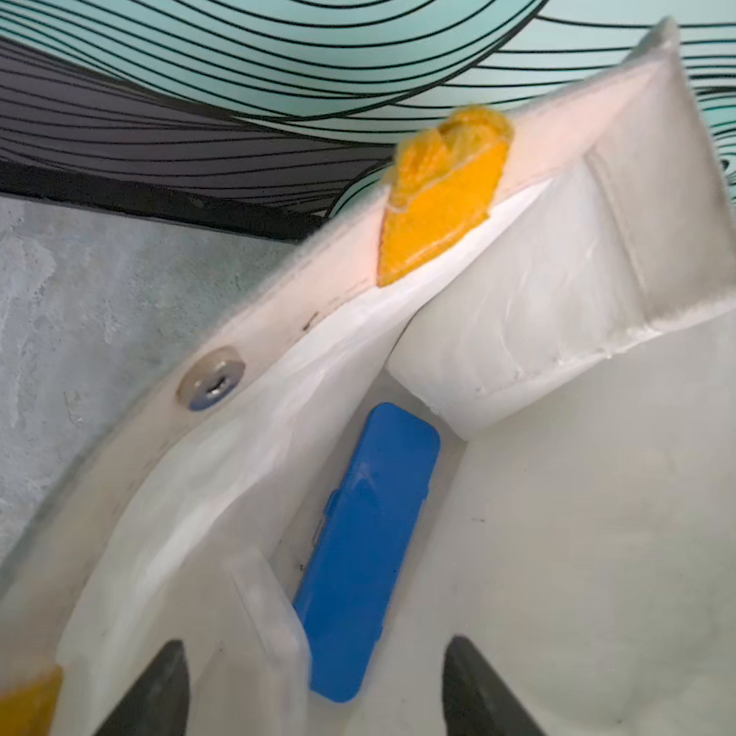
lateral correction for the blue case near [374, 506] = right
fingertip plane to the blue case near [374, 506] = 16.1 centimeters
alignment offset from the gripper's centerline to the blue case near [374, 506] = right: 3.5 centimeters, down: 10.1 centimeters
